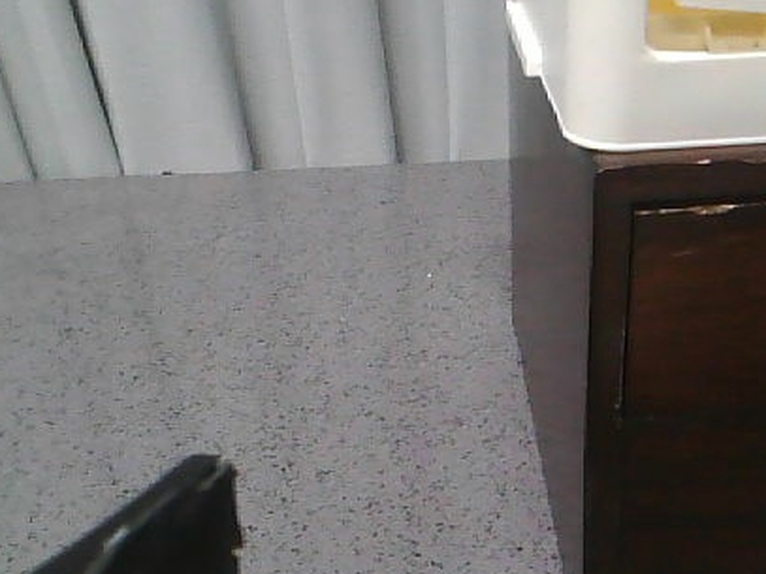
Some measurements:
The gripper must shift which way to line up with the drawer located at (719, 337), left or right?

That's right.

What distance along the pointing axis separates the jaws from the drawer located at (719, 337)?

Approx. 17.7 cm.

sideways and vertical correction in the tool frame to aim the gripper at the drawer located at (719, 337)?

The gripper should go 6.9 cm right and 5.8 cm down.

